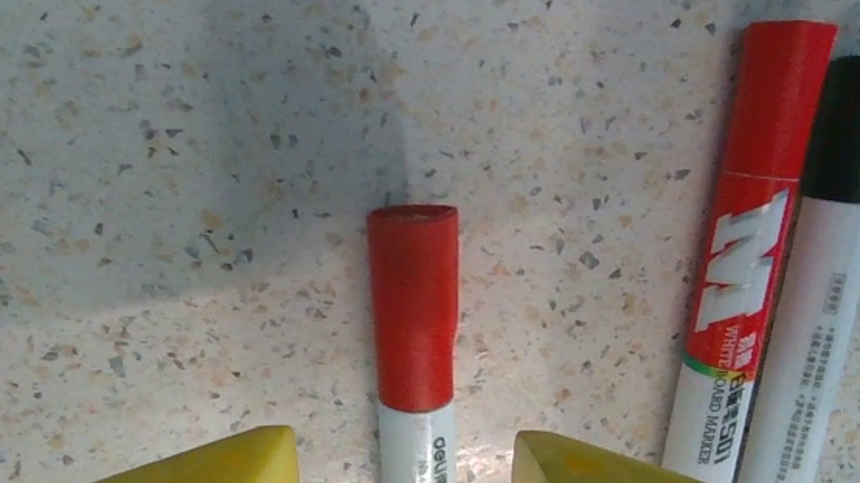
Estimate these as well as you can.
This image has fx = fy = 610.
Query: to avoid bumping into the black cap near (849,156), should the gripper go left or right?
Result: Left
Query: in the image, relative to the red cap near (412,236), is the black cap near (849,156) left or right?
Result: Right
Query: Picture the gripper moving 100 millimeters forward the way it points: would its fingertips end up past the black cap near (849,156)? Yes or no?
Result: Yes
